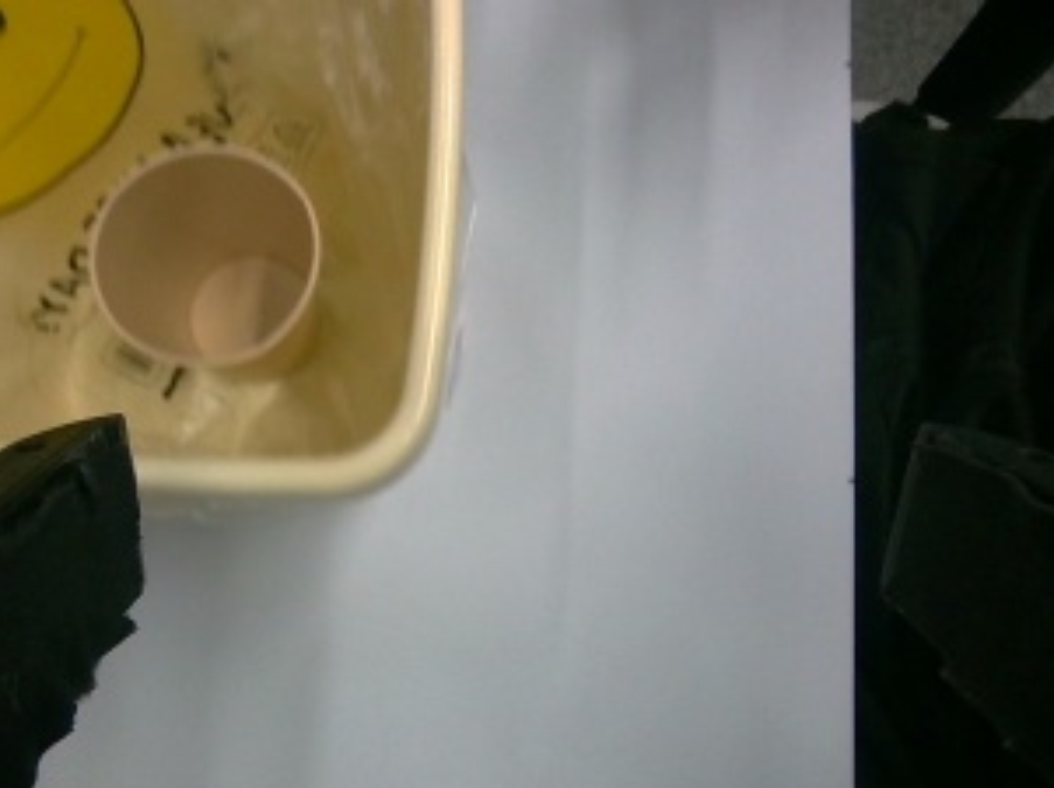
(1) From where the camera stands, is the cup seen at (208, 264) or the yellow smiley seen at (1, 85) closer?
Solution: The yellow smiley.
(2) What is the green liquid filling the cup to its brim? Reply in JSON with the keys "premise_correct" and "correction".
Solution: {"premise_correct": false, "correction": "The cup is not filled with green liquid; it is empty."}
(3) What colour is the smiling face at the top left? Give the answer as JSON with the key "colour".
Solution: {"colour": "yellow"}
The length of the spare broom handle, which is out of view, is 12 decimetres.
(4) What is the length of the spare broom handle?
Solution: The spare broom handle is 12 decimetres long.
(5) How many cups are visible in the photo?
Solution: There is one cup.
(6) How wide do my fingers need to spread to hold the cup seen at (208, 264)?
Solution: 85 millimeters.
